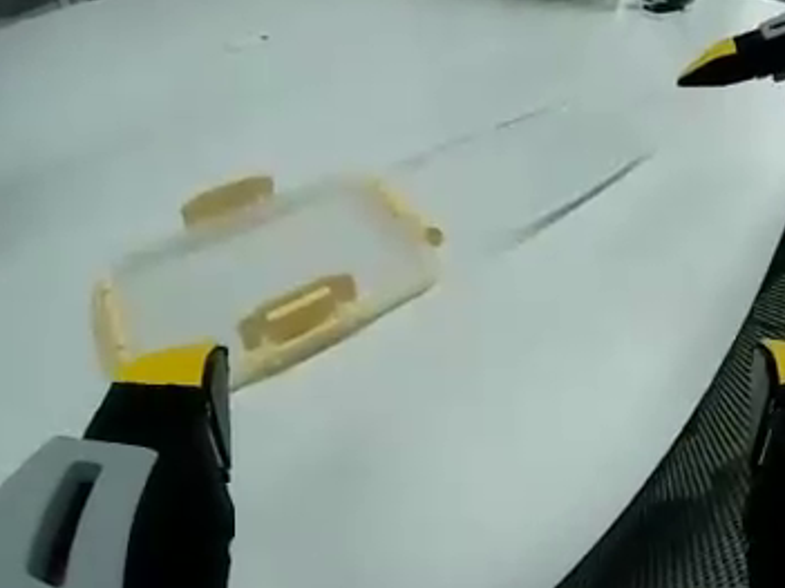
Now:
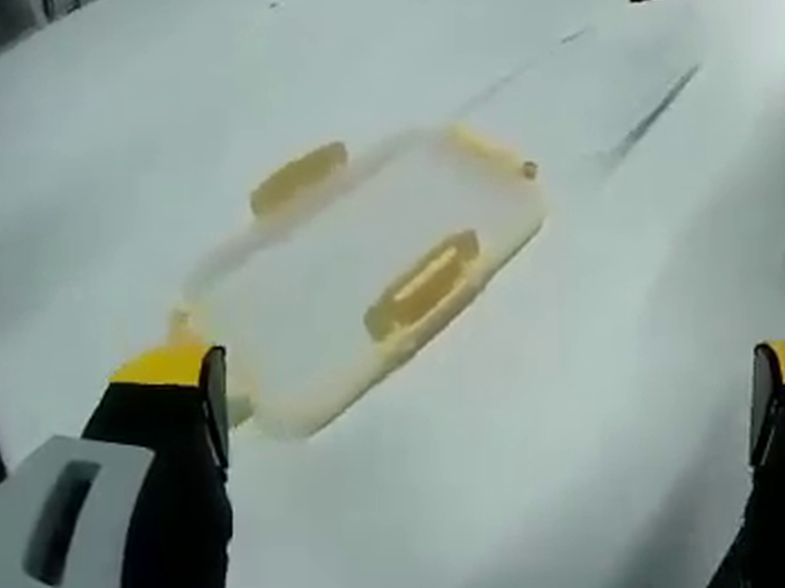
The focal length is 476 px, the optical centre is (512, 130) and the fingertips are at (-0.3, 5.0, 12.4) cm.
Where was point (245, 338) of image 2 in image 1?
[147, 319]
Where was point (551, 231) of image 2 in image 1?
[440, 293]
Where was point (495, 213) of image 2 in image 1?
[385, 267]
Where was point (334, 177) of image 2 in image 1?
[257, 207]
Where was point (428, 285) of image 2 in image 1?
[300, 312]
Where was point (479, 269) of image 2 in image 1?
[356, 312]
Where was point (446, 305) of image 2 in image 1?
[318, 335]
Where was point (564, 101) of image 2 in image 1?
[494, 177]
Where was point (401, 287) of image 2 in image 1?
[274, 308]
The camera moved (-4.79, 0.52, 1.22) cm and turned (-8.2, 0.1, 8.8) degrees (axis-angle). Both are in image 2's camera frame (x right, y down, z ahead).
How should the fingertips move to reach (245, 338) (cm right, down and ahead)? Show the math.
In image 1: (147, 319)
Lens distortion: too large to triangulate
Depth ≈ 17.2 cm
Right of the camera ≈ -11.9 cm
Down from the camera ≈ 9.2 cm
Offset = (right, down, depth) - fingertips = (-11.9, 9.2, 17.2) - (-0.3, 5.0, 12.4) = (-11.6, 4.2, 4.8) cm
Would the fingertips close on that exact spot? no
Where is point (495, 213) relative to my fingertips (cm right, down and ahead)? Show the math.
In image 1: (385, 267)
Lens distortion: small
Without the rotation = (385, 267) rotated by (8.2, -0.1, -8.8) degrees = (405, 213)
Parallax in x = 405 - 495 = -90 px
Pixels from centre = 405 - 512 = -107 px
Depth = (focal length × move right - pixels from centre × move ahead) / parallax = (476 × (-4.79) - (-107) × 1.22) / (-90) = (-2280.04 - (-130.54)) / (-90) = -2149.5 / (-90) = 23.9 cm
Right of the camera = (x - centre x) × depth / focal length = (495 - 512) × 23.9 / 476 = -0.9 cm
Down from the camera = (y - centre y) × depth / focal length = (213 - 130) × 23.9 / 476 = 4.2 cm
Offset = (right, down, depth) - fingertips = (-0.9, 4.2, 23.9) - (-0.3, 5.0, 12.4) = (-0.6, -0.8, 11.5) cm
Would the fingertips close on that exact spot? no
